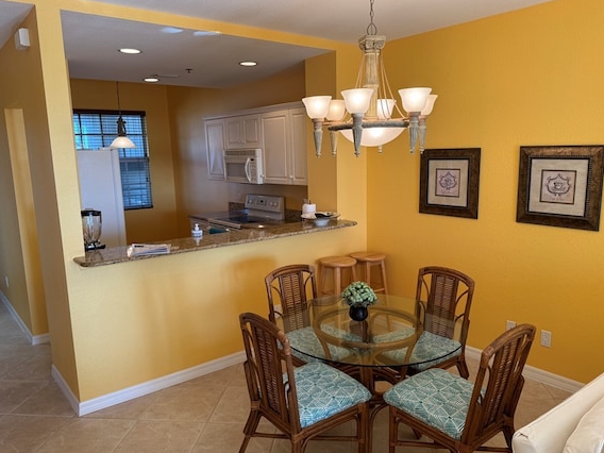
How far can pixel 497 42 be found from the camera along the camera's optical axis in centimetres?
319

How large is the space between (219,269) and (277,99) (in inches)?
93.4

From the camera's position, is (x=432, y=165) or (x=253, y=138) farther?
(x=253, y=138)

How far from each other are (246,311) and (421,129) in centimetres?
208

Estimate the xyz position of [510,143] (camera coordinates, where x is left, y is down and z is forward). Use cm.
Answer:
(-147, -59, 320)

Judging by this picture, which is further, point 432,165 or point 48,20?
point 432,165

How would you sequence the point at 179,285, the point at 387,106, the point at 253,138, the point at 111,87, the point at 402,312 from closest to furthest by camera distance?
the point at 387,106, the point at 402,312, the point at 179,285, the point at 253,138, the point at 111,87

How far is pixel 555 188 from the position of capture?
9.76ft

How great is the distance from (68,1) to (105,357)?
2.24 meters

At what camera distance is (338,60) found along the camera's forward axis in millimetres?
3896

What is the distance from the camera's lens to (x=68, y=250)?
2.81 m

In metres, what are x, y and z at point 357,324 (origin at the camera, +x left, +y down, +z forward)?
(-0.32, 0.57, 2.59)

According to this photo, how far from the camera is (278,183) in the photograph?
4.90m

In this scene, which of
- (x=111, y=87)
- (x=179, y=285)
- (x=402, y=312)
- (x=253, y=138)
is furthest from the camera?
(x=111, y=87)

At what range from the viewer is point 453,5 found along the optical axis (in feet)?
9.67

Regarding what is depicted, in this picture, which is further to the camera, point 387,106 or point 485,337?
point 485,337

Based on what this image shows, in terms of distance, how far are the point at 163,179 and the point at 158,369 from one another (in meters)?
4.23

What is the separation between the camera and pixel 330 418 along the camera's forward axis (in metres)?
2.19

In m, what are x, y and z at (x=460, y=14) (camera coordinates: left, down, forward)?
(-1.09, -1.46, 3.14)

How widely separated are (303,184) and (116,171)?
1931mm

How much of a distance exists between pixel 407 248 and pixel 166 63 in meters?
2.77

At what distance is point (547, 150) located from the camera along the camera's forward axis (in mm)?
2994

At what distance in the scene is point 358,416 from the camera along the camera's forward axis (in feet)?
7.55
